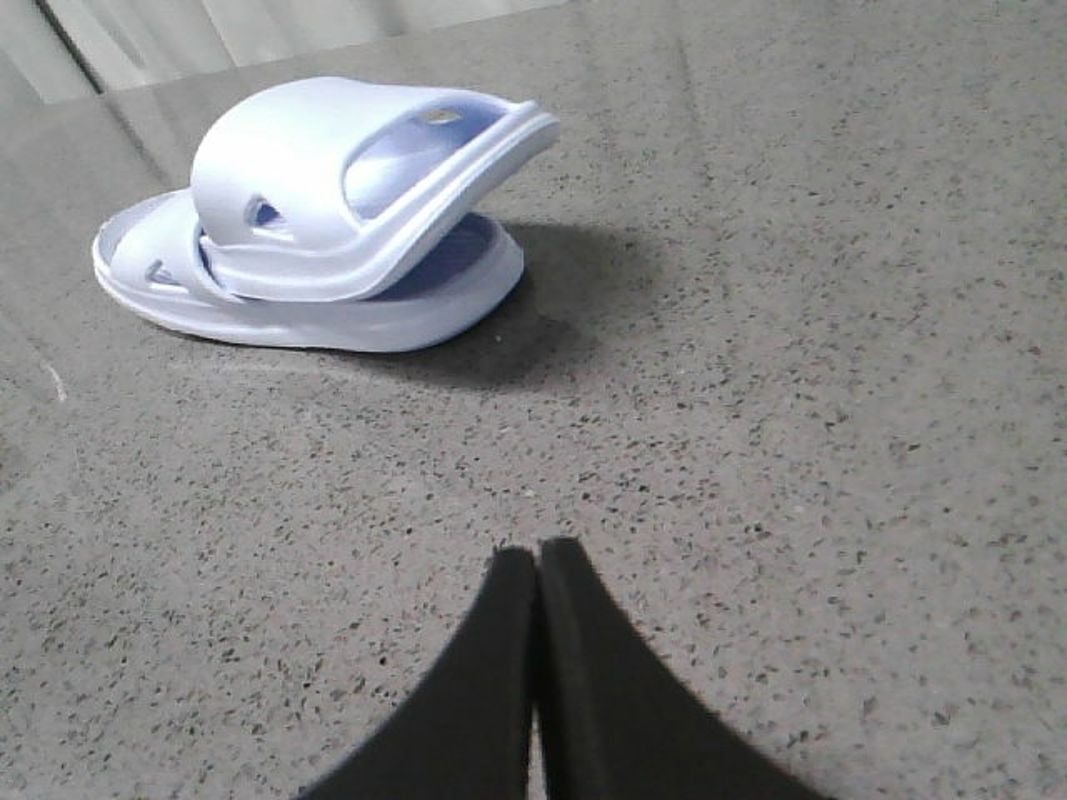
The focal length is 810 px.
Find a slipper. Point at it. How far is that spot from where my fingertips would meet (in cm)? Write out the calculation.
Where the fingertips would meet: at (544, 604), depth ~ 11.7 cm
Slipper: at (324, 229), depth ~ 26.4 cm
Ahead = object depth - fingertip depth = 26.4 - 11.7 = 14.7 cm
Right of the fingertips ~ -7.0 cm
Down from the fingertips ~ -8.1 cm
Total distance = sqrt(ahead**2 + right**2 + down**2) = sqrt(14.7**2 + (-7.0)**2 + (-8.1)**2) = 18.2 cm
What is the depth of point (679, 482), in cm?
23.4
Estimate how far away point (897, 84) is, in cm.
36.2
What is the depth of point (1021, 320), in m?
0.238
